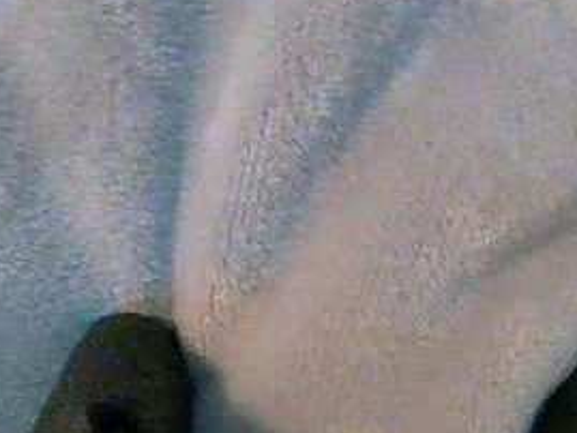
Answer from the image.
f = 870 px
Question: Using depth, how far is pixel (x=477, y=333) from the grey pillow fabric near (x=20, y=56)? Reply in plain English.
Answer: approx 52 mm

Question: Using depth, how far is pixel (x=350, y=301) from pixel (x=565, y=271)? Reply in plain English.
Answer: approx 20 mm

Question: Using depth, how far is pixel (x=402, y=176) from pixel (x=569, y=76)? Reply in plain English.
Answer: approx 17 mm

Question: Using depth, how far is pixel (x=427, y=88) from pixel (x=196, y=331)? Reply in plain English.
Answer: approx 33 mm

Question: depth of the grey pillow fabric near (x=20, y=56)
Reply in plain English.
Answer: Maybe 89 mm.

Question: what is distance of pixel (x=477, y=333) to the camera
Reply in plain English.
Answer: About 80 mm.

Question: Find the depth of pixel (x=350, y=301). Reply in plain English.
Answer: 83 mm from the camera.

Question: For this image, determine the depth of pixel (x=196, y=331). Reply in plain English.
Answer: That's 90 mm.

